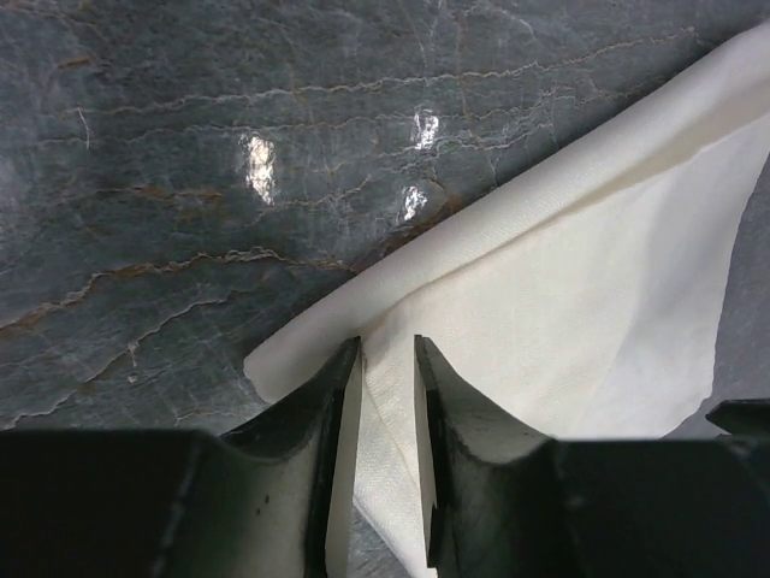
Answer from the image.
The cloth at pixel (568, 294): how far in front of the fingers, along the direction the hand points?

1.7 in.

left or right of the gripper, the cloth at pixel (568, 294)?

Right.

